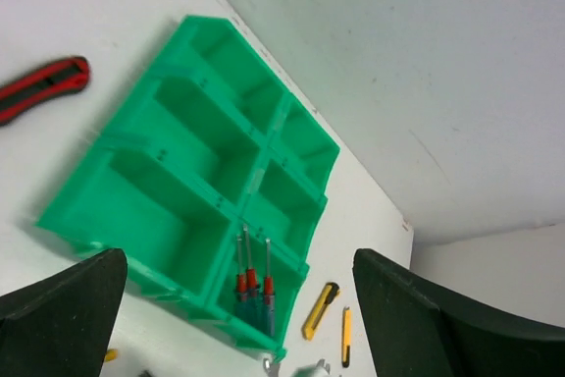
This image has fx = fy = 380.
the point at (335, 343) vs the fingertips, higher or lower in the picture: lower
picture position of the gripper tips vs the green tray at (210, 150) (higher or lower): lower
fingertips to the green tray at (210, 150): 42 cm
